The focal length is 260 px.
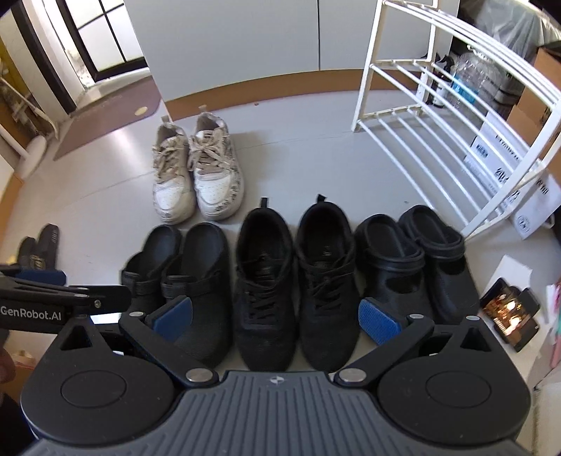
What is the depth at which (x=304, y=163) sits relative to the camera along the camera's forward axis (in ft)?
2.06

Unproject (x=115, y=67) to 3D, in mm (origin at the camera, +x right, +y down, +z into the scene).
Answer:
(-913, -962, 1015)

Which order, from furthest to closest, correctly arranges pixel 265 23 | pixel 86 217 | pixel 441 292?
pixel 86 217, pixel 265 23, pixel 441 292

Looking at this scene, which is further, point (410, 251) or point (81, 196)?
point (81, 196)

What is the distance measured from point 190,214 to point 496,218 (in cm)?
72.4

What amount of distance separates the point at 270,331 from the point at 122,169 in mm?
680

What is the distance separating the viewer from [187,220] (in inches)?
22.61

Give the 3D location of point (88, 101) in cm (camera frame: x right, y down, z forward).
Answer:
(-106.9, -77.4, 102.9)

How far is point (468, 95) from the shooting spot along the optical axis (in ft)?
1.93

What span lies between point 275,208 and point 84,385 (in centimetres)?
54.4

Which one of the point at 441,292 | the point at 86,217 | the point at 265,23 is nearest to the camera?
the point at 441,292

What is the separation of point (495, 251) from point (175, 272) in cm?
71.7

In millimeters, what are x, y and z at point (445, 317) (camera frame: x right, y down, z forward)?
(293, 137, 374)

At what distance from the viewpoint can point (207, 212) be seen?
53.9 centimetres

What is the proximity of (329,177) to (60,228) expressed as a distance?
0.83 m

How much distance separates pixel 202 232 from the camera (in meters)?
0.52

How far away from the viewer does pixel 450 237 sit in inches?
17.10

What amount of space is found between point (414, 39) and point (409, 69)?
0.13 meters

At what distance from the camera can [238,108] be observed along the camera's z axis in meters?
0.77

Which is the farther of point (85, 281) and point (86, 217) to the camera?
point (86, 217)

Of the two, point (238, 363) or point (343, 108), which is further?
point (343, 108)

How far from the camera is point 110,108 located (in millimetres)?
939

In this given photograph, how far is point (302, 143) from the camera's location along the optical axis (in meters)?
0.66
